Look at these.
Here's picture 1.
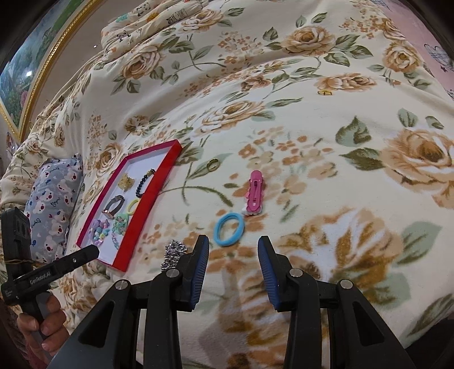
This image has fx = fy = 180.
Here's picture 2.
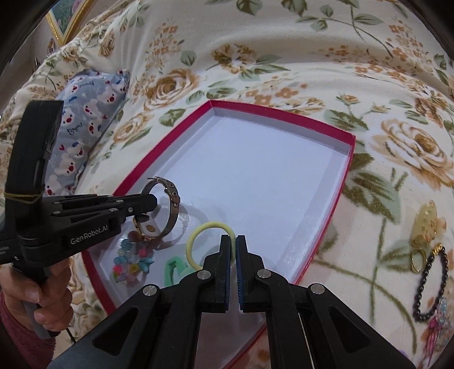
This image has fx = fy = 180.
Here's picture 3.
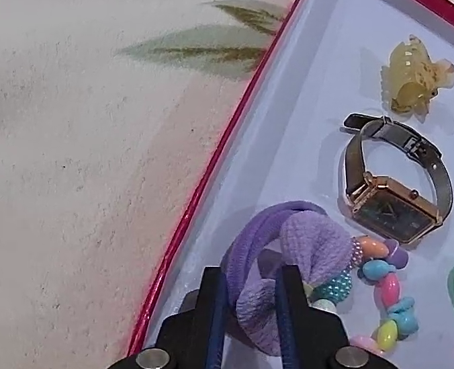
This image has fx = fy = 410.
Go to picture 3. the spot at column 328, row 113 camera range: 19.1 cm
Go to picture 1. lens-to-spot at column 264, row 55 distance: 42.0 cm
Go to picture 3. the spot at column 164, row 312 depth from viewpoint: 12.7 cm
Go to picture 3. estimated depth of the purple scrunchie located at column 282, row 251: 13.1 cm
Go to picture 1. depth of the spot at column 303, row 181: 17.8 cm
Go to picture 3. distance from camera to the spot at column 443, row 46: 25.8 cm
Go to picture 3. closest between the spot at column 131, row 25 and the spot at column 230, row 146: the spot at column 230, row 146
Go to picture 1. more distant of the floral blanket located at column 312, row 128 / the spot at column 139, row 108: the spot at column 139, row 108
